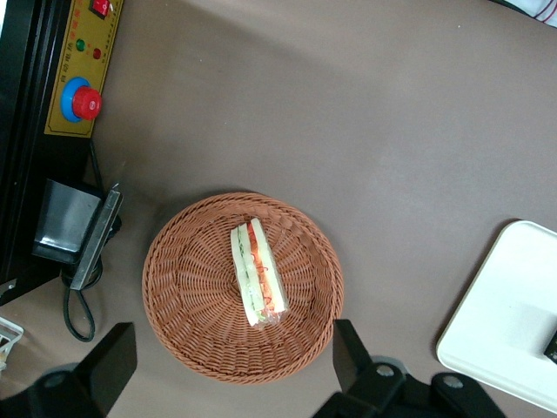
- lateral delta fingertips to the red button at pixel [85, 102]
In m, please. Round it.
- Left by 0.23 m.
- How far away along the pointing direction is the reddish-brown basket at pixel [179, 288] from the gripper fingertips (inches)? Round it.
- About 14 in.
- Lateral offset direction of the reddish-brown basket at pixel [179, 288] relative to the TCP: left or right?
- Left.
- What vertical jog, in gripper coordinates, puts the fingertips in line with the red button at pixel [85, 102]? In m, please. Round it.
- Up by 0.15 m.
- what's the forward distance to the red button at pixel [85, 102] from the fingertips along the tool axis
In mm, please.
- About 288 mm.
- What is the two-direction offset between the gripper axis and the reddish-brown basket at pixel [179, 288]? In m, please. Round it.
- Left by 0.14 m, down by 0.13 m.
